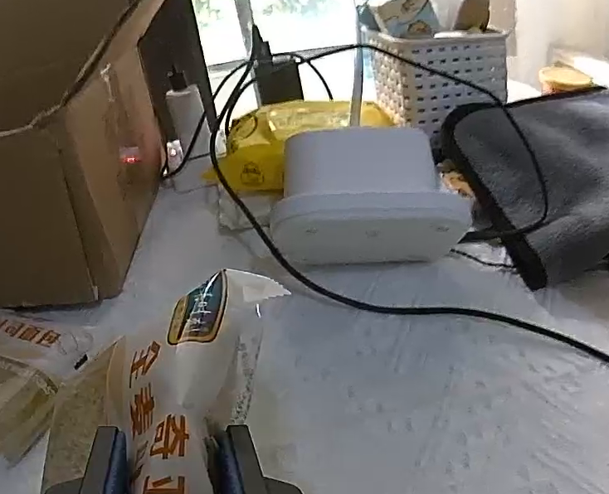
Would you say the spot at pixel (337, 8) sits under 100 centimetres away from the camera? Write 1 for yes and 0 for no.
0
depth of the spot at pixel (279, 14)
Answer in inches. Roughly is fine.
75
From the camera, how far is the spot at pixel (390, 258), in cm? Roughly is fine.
30
